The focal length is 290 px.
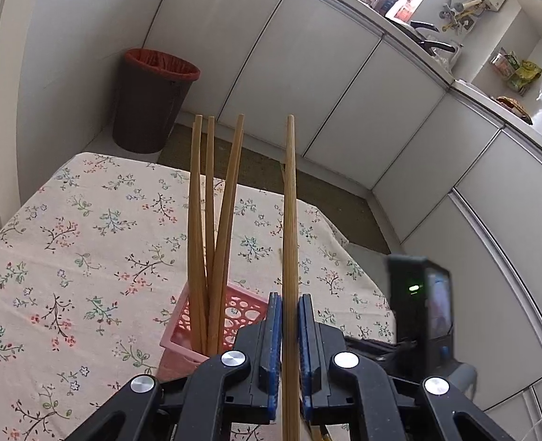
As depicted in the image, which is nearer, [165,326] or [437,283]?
[437,283]

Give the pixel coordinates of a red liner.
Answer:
(167, 64)

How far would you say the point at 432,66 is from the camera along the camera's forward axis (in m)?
0.962

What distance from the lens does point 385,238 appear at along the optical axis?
1.256 meters

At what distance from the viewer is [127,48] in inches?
29.44

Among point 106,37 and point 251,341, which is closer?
point 251,341

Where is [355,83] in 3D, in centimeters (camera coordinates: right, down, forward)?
(32.6, -54.8, 103.8)

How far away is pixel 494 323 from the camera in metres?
0.622

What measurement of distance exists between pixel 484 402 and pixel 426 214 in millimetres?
725

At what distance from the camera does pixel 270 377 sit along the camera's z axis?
0.238 feet

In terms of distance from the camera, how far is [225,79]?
1009 mm

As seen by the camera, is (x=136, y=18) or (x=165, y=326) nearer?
(x=165, y=326)

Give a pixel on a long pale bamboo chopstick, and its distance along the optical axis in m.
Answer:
[291,226], 0.143 m

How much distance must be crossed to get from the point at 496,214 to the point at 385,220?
573 millimetres

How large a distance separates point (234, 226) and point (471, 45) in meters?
1.826

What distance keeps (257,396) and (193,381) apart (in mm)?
18

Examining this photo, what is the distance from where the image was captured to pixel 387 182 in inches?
51.21

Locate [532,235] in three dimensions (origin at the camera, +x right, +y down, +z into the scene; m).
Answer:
(0.745, 0.034, 0.582)

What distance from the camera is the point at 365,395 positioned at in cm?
6.1
